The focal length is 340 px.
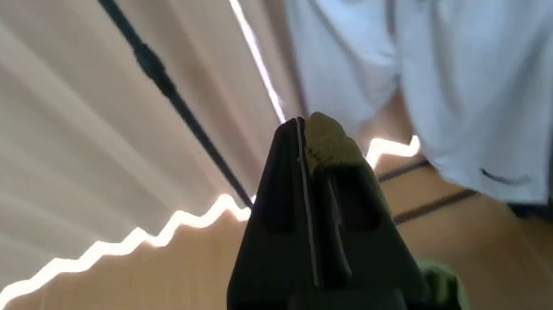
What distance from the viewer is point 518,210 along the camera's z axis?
1.02m

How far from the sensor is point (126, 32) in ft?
1.60

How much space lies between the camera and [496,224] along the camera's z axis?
3.392 feet

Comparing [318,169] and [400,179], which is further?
[400,179]

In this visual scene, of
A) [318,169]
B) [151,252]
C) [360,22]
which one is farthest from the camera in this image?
[151,252]

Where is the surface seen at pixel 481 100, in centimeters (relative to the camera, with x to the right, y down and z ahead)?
(37.6, -10.1, 61.0)

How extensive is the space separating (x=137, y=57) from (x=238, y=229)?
907mm

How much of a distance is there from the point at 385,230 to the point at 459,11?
0.54 meters

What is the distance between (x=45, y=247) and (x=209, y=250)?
2.047ft

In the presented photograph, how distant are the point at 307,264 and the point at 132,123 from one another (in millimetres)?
884

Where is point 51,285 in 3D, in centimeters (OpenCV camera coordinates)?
(-95.5, 55.4, 144.0)

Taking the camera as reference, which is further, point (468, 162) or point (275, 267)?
point (468, 162)

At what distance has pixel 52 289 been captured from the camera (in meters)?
1.43

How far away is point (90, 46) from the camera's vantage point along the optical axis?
0.70 m

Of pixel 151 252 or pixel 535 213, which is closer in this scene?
pixel 535 213

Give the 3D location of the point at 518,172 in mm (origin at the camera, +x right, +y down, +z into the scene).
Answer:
(534, 39, 735)

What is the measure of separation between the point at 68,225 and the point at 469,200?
54.03 inches

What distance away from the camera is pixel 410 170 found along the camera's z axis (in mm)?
1212

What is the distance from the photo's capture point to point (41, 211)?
3.587ft

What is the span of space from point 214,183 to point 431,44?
0.87 meters

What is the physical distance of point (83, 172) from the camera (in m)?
0.99

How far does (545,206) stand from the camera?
919mm

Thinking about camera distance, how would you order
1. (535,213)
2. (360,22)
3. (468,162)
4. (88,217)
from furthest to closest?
1. (88,217)
2. (535,213)
3. (468,162)
4. (360,22)
